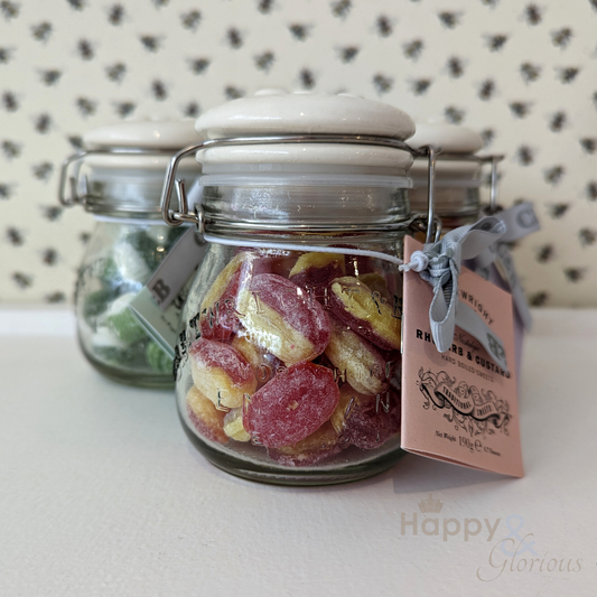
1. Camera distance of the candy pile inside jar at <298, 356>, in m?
About 0.235 m.
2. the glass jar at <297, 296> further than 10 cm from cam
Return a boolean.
true
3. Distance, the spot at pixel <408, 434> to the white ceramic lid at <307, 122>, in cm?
Close to 8.9 cm.
